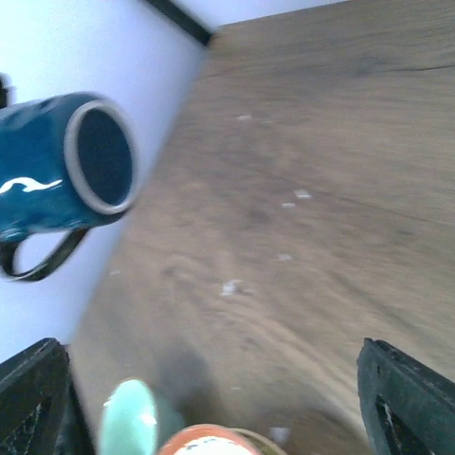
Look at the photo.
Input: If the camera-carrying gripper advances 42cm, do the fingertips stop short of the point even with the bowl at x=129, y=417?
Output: no
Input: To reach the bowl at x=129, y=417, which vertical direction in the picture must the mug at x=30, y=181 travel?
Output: down
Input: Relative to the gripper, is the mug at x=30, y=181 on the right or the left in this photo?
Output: left
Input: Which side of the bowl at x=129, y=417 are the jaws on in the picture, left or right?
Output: right
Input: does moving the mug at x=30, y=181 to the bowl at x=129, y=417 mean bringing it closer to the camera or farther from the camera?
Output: farther
